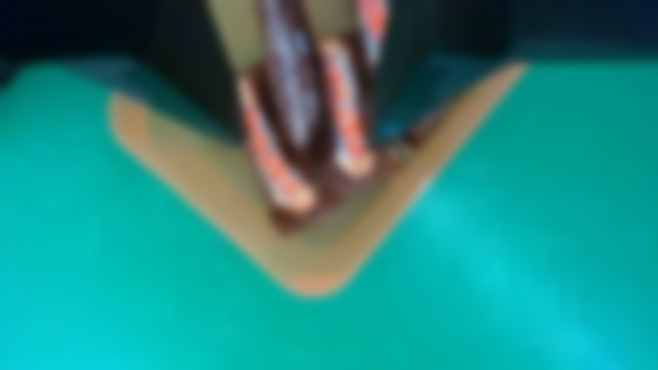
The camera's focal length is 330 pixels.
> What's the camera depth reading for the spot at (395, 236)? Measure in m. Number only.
0.200
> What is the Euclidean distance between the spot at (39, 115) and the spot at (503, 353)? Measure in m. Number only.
0.320
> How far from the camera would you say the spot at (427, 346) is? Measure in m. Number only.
0.199
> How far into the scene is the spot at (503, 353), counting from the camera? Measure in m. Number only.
0.197
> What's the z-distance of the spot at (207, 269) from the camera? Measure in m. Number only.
0.205
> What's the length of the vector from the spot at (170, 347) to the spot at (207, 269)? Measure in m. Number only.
0.054
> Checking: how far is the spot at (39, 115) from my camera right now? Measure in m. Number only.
0.209
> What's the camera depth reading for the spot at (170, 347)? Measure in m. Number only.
0.205
